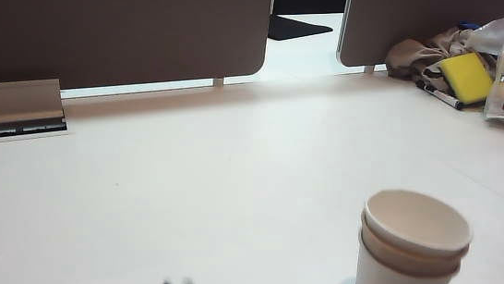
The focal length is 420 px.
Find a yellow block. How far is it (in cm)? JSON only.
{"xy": [463, 70], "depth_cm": 85.3}
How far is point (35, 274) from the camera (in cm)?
39.1
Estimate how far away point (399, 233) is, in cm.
28.8
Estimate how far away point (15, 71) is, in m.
0.720
